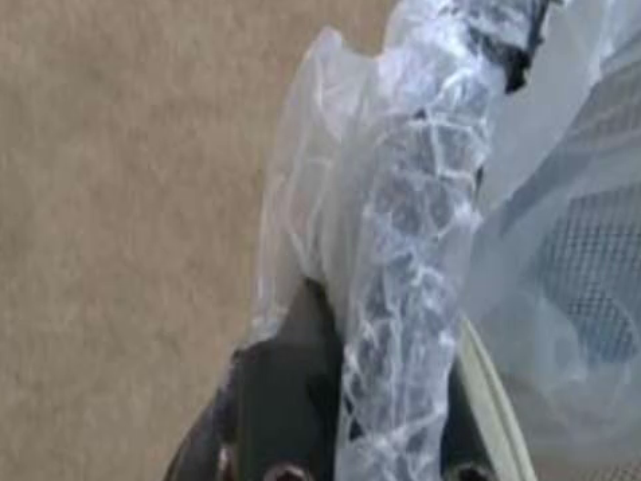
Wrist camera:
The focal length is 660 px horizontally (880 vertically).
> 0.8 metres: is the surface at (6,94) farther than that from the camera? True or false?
False
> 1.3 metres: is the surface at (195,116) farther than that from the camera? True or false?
False
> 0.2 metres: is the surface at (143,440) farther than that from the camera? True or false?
True
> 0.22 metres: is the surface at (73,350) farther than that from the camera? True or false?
True
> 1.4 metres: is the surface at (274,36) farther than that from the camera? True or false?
False
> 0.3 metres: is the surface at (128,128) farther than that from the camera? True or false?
True
